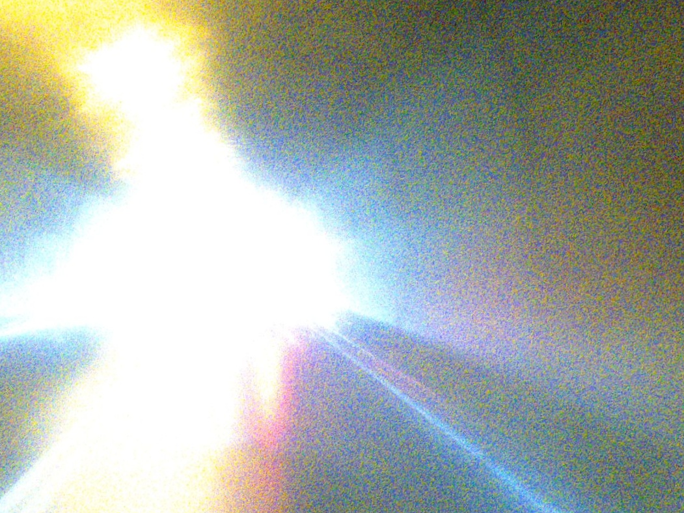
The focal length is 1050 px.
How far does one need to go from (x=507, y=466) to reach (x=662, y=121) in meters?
3.50

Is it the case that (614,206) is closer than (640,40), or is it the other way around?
(640,40)

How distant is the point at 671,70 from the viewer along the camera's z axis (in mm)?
9371

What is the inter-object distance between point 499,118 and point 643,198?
4960mm

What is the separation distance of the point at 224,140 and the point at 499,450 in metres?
23.9

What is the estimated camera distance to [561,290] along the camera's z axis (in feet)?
40.8

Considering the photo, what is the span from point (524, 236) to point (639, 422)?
17.2 ft

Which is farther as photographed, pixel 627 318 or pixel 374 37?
pixel 374 37

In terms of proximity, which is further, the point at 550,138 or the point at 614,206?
the point at 550,138

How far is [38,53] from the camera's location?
17961 millimetres

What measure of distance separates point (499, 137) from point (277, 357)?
11.7 m

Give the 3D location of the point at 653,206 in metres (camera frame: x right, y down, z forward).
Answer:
(2.88, -0.44, 10.02)

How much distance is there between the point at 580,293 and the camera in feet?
39.5

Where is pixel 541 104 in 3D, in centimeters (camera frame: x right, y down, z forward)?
(239, -174, 1286)

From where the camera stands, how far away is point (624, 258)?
10.8 m

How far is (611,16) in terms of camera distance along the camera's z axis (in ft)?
33.1

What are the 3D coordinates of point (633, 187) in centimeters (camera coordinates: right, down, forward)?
(281, -64, 1042)

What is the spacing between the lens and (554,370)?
41.2 ft

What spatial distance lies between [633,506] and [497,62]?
8.71m

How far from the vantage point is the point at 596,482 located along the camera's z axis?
22.7 ft

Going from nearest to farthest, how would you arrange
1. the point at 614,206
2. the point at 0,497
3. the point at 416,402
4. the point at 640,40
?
the point at 0,497 < the point at 640,40 < the point at 614,206 < the point at 416,402

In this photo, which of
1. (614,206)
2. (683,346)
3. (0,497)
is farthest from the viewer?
(614,206)

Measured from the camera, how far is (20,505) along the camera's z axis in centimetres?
655
